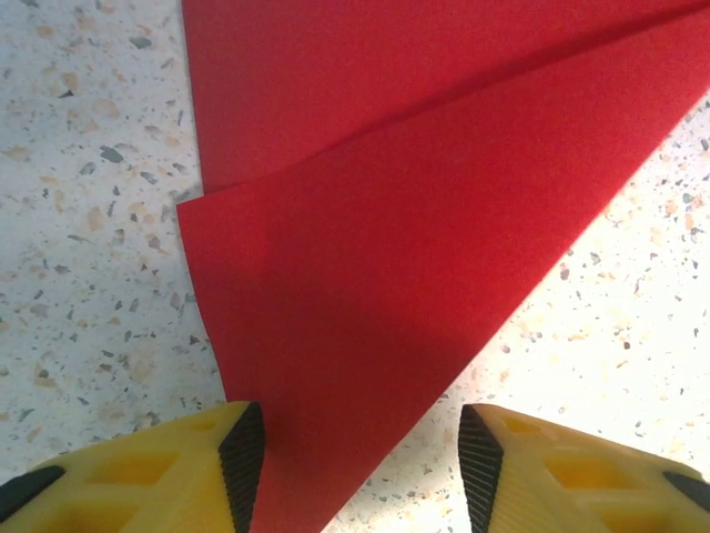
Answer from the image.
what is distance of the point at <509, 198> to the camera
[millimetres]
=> Roughly 104 millimetres from the viewpoint.
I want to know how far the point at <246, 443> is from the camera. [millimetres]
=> Looks like 82 millimetres.
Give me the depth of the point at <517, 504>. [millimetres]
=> 62 millimetres or so.
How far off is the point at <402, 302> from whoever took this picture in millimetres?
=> Close to 104 millimetres.
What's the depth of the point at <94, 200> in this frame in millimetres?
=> Roughly 96 millimetres.
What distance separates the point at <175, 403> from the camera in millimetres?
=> I'd estimate 100 millimetres.
